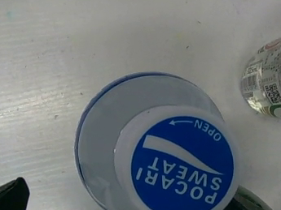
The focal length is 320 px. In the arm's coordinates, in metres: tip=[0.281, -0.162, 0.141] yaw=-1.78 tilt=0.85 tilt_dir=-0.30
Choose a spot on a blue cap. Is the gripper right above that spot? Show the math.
Blue cap: at (183, 168)
Going straight down, the gripper lands at: (116, 189)
Error right in the image ≈ 0.011 m
Error up in the image ≈ 0.017 m
Image right, in the arm's axes = (cos(yaw), sin(yaw)) = (cos(-1.78), sin(-1.78)) = (-0.208, -0.978)
Image up, in the arm's axes = (-sin(yaw), cos(yaw)) = (0.978, -0.208)
Move = error right × image right + error up × image up = 0.011 × (-0.208, -0.978) + 0.017 × (0.978, -0.208) = (0.014, -0.014) m
Target = tip + move = (0.281, -0.162) + (0.014, -0.014) = (0.295, -0.176) m
Length of the move = √(0.014² + (-0.014)²) = 0.01980 m
Lined up (within 0.02 m)? 0.01980 < 0.02, so yes
